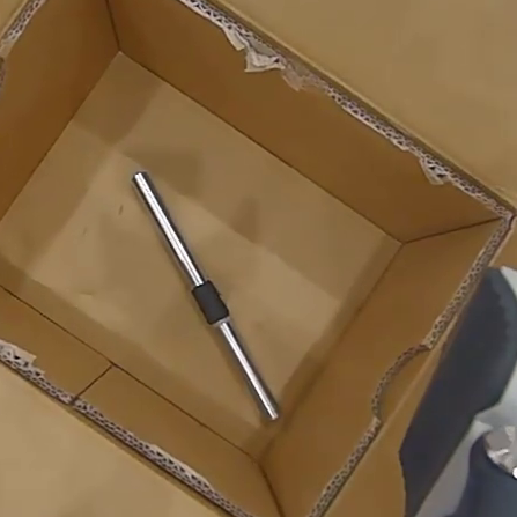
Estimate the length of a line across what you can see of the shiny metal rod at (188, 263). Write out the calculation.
True span: about 22.4 cm
Edge pixels: (137, 173), (275, 419)
Span in the image = sqrt((275 - 137)^2 + (419 - 173)^2) = 282 px
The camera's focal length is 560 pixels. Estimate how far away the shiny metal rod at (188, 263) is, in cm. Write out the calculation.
Distance = focal length * true span / span in the image = 560 * 22.4 / 282 = 44.5 cm
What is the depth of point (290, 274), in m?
0.461
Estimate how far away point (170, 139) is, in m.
0.460
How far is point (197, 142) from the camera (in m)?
0.461
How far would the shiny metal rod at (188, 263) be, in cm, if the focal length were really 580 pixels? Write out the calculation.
Distance = focal length * true span / span in the image = 580 * 22.4 / 282 = 46.1 cm
